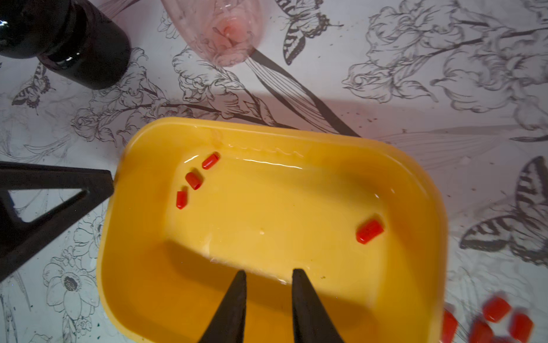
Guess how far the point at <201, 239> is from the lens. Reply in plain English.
21.4 cm.
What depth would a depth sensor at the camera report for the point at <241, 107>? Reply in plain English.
Maybe 22.4 cm.
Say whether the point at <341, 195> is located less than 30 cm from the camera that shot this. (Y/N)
Y
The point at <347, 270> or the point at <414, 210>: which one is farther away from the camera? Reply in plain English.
That would be the point at <347, 270>.
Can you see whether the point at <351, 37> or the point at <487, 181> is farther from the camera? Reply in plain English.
the point at <351, 37>
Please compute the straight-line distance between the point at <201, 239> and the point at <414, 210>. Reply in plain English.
I'd say 19.6 cm.
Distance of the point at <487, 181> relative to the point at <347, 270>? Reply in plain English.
Close to 13.6 cm.
